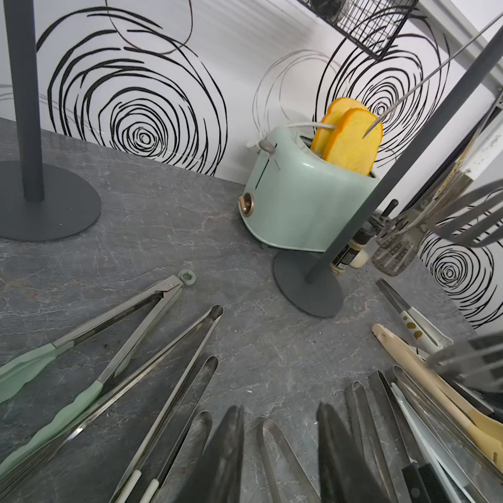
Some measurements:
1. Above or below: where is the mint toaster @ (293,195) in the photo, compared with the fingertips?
above
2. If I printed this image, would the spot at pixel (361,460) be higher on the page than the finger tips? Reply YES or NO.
NO
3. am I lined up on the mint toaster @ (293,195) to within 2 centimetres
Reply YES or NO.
NO
